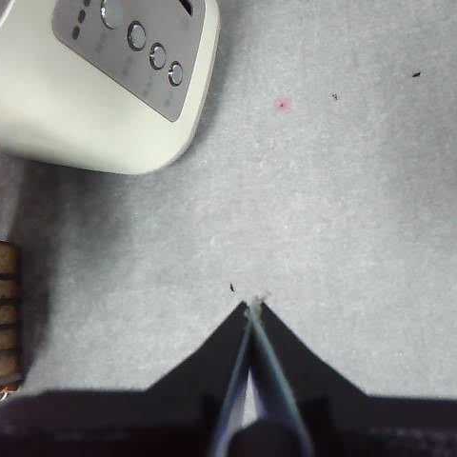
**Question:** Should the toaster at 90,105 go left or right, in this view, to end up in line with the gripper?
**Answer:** right

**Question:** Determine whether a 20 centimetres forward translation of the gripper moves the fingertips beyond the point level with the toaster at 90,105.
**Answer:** yep

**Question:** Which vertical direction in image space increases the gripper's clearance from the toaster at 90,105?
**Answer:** down

